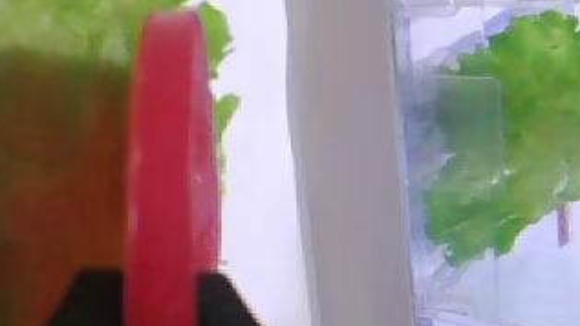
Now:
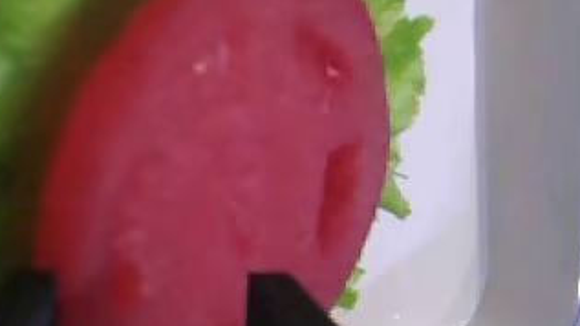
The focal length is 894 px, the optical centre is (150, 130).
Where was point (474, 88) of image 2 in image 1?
[298, 183]
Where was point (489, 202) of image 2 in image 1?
[324, 300]
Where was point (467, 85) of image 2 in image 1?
[291, 179]
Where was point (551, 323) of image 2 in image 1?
out of view
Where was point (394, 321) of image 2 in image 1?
out of view
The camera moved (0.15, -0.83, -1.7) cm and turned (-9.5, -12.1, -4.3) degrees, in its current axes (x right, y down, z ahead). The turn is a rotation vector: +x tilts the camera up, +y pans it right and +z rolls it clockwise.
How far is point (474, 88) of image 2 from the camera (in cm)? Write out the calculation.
Same point in image 1: (298, 183)
Lens distortion: small
With the camera's turn undone = (298, 183) rotated by (9.5, 12.1, 4.3) degrees = (504, 52)
Disparity in y = 52 - 88 = -36 px
Pixels from centre = 52 - 130 = -78 px
Depth = (focal length * move down - pixels from centre * move ahead) / disparity = (894 * (-0.83) - (-78) * (-1.7)) / (-36) = (-742.02 - 132.6) / (-36) = -874.62 / (-36) = 24.3 cm
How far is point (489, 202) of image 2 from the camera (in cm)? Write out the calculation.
Same point in image 1: (324, 300)
Lens distortion: small
With the camera's turn undone = (324, 300) rotated by (9.5, 12.1, 4.3) degrees = (518, 176)
Disparity in x = 518 - 489 = 29 px
Pixels from centre = 518 - 150 = 368 px
Depth = (focal length * move right - pixels from centre * move ahead) / disparity = (894 * 0.15 - 368 * (-1.7)) / 29 = (134.1 - (-625.6)) / 29 = 759.7 / 29 = 26.2 cm
